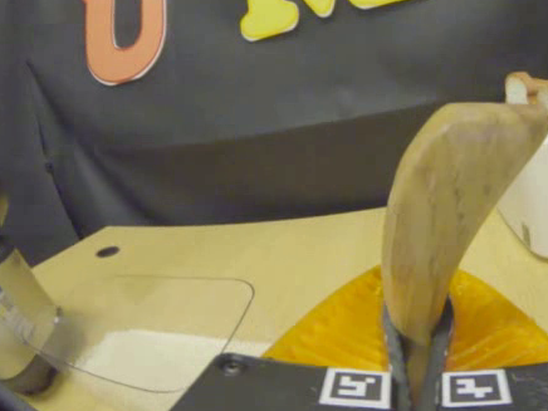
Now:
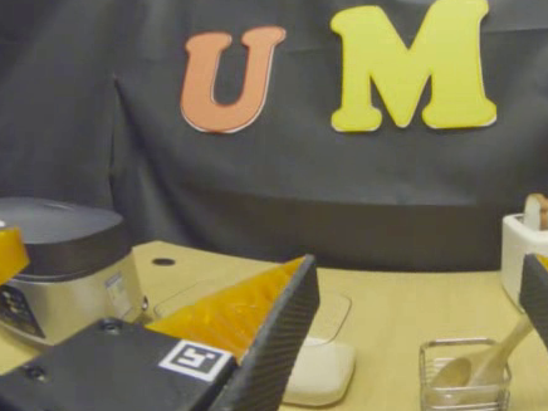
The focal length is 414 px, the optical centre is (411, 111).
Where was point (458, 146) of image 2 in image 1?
[401, 27]
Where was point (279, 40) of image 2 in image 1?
out of view
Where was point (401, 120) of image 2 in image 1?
[322, 7]
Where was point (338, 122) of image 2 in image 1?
[249, 29]
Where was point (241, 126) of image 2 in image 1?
[148, 65]
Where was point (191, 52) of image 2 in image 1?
[87, 0]
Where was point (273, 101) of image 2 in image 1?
[175, 25]
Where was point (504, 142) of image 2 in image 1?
[461, 10]
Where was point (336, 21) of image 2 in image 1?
out of view
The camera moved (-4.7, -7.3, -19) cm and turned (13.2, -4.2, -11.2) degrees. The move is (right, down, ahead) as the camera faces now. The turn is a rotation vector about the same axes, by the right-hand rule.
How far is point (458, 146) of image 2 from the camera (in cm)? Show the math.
Same point in image 1: (401, 27)
Lens distortion: too large to triangulate
Depth ≈ 79.7 cm
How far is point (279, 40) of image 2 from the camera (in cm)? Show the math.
Same point in image 1: out of view, so can't triangulate
Depth ≈ 98.1 cm
